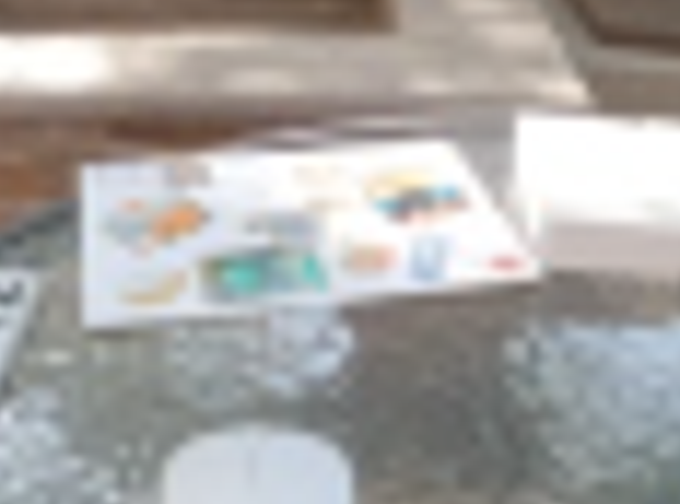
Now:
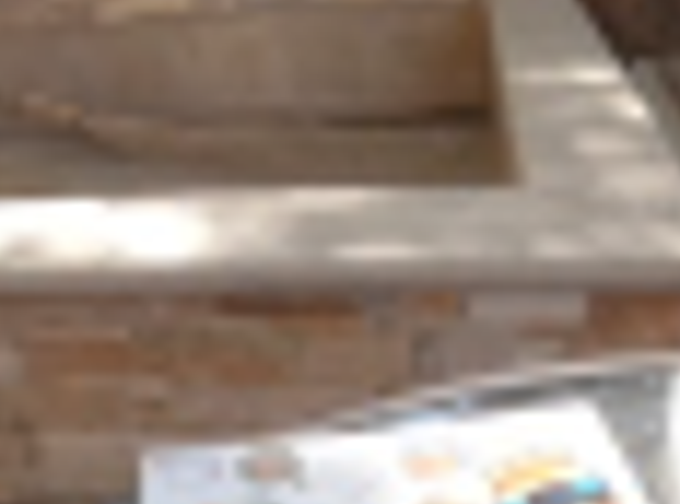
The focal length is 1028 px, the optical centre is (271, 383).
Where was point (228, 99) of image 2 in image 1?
out of view
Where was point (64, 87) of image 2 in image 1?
out of view
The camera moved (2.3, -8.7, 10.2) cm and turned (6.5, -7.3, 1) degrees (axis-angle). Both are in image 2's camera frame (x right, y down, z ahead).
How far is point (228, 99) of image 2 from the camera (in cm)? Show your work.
Same point in image 1: out of view, so can't triangulate
Estimated depth ≈ 305.3 cm
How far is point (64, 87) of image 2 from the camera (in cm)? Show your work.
Same point in image 1: out of view, so can't triangulate
Estimated depth ≈ 311.3 cm
